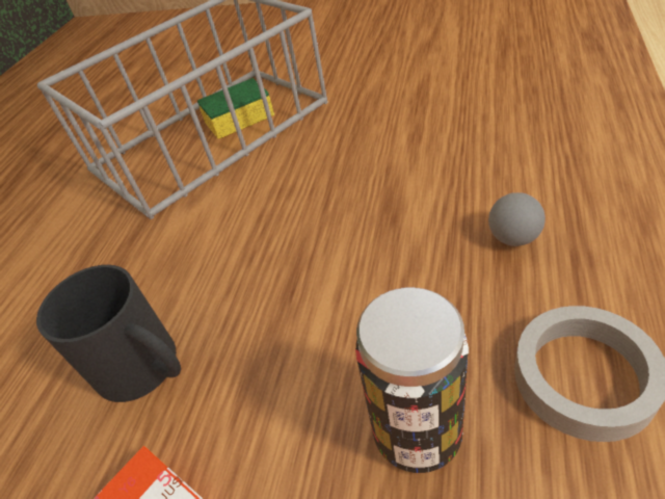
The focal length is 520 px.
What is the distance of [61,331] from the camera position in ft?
1.397

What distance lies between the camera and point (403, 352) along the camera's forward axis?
280mm

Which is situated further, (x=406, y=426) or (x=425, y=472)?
(x=425, y=472)

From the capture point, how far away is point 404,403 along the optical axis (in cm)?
28.9

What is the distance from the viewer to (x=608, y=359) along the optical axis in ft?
1.321

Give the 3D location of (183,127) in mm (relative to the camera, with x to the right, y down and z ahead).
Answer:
(-217, -178, 751)

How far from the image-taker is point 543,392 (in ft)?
1.204

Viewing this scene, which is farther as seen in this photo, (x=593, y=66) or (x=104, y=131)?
(x=593, y=66)

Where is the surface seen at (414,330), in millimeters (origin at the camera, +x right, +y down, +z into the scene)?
(46, 45, 289)

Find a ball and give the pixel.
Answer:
[516, 219]

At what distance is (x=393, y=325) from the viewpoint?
0.293m

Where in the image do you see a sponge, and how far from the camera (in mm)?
(242, 105), 699 mm

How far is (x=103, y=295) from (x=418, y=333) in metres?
0.298

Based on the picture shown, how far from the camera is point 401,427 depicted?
31.2 centimetres

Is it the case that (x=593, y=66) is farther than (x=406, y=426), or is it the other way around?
(x=593, y=66)

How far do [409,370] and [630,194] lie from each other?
38.0cm

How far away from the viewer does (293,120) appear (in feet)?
2.307

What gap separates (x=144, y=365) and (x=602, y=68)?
0.672 m

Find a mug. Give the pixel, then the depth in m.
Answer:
(113,343), 0.394 m
